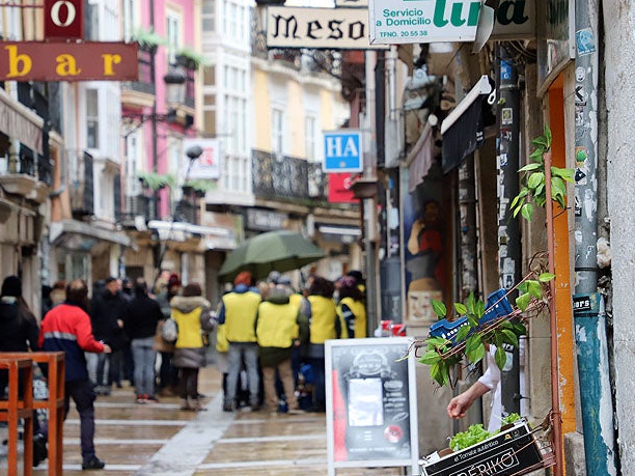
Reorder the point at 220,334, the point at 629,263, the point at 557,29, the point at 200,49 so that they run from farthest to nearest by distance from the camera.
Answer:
the point at 200,49 → the point at 220,334 → the point at 557,29 → the point at 629,263

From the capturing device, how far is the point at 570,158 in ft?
27.2

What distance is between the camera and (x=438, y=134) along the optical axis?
49.7 ft

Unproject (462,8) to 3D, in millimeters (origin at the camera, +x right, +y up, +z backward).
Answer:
(847, 1342, -9566)

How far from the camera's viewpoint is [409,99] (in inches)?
718

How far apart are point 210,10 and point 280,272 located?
96.4 ft

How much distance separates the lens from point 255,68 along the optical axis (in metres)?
60.5

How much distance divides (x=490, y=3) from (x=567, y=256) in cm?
157

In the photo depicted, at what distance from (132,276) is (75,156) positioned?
14.7 meters

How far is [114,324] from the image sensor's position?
84.2 feet

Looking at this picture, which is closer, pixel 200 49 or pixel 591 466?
pixel 591 466

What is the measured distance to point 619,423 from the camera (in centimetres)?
685

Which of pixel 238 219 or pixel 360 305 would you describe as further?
pixel 238 219

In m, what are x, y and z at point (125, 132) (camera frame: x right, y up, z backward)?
(-5.64, 3.10, -48.01)

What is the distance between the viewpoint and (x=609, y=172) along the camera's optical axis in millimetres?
6961

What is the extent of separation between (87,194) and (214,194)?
21509 millimetres

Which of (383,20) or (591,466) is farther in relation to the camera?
(383,20)

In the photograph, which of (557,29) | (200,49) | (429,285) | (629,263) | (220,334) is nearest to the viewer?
(629,263)

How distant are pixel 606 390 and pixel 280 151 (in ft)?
183

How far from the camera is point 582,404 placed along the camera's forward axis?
7.28 metres

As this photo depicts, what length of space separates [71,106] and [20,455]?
19.6m

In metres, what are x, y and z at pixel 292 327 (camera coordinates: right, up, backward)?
(-0.34, -1.19, -21.88)

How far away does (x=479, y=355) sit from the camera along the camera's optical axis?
291 inches
